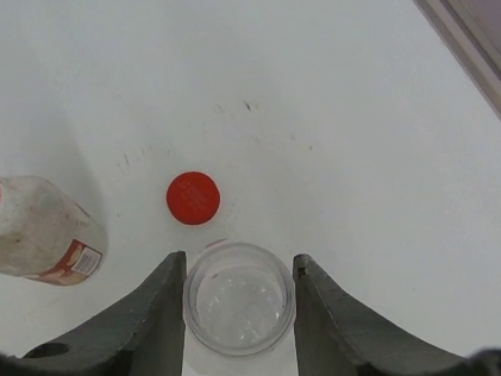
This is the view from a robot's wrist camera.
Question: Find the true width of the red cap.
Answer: 0.041 meters

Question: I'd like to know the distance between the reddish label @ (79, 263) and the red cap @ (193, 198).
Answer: 0.094 meters

